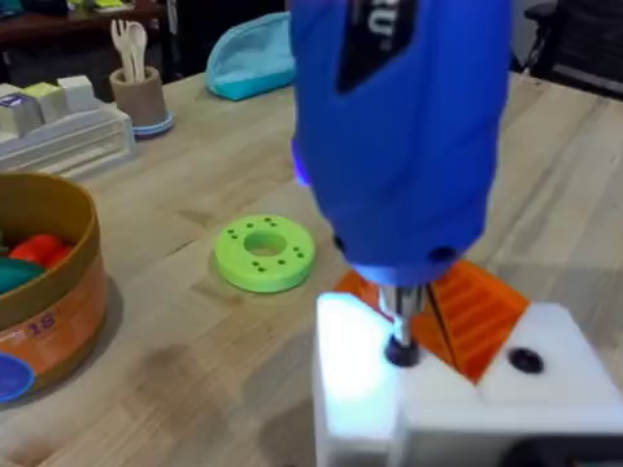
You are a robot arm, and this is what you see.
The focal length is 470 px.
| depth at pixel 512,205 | 53 cm |
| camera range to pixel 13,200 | 34 cm |
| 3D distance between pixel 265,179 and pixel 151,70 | 21 cm |
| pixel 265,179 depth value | 53 cm |
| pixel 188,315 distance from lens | 37 cm |
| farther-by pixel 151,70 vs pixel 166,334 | 23 cm |
